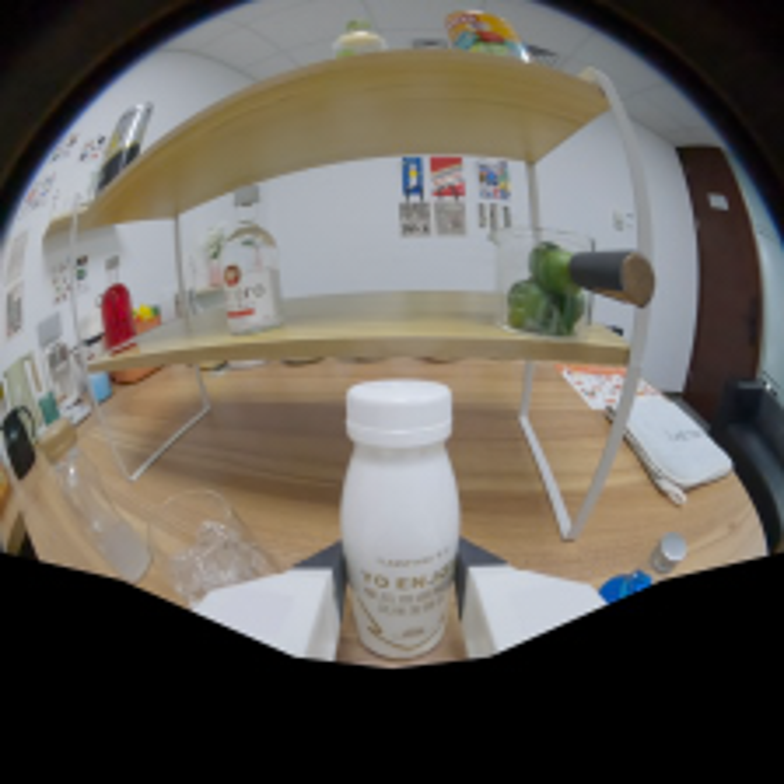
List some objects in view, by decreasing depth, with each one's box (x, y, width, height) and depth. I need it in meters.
1. clear glass cup: [150, 490, 126, 116]; 0.156 m
2. clear glass bottle: [220, 186, 64, 150]; 0.156 m
3. silver bottle cap: [234, 186, 25, 20]; 0.146 m
4. green fruit: [508, 280, 48, 52]; 0.136 m
5. clear glass cup: [490, 228, 105, 108]; 0.131 m
6. green fruit: [550, 290, 34, 46]; 0.128 m
7. green fruit: [528, 242, 53, 52]; 0.122 m

